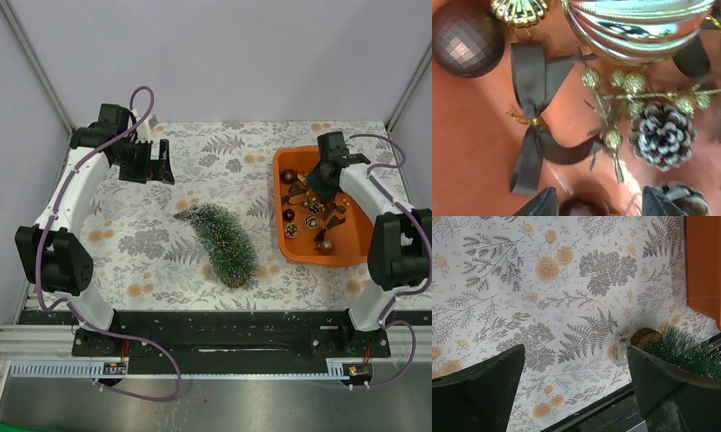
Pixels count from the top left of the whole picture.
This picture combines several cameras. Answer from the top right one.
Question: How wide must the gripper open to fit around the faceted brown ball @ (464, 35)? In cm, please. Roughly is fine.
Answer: 4 centimeters

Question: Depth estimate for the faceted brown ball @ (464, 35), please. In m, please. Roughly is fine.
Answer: 0.22 meters

